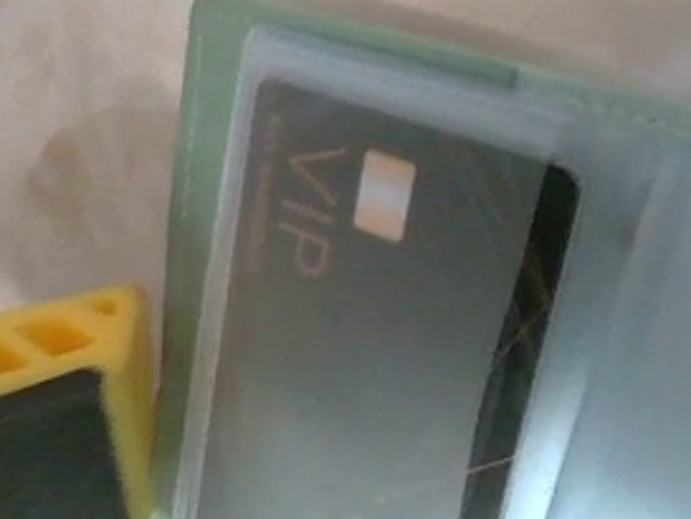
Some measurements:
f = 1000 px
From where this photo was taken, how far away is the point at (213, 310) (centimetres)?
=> 16.4
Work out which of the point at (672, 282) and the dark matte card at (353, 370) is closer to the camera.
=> point at (672, 282)
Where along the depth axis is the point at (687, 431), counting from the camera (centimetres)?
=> 11.5
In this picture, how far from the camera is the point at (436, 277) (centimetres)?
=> 13.3
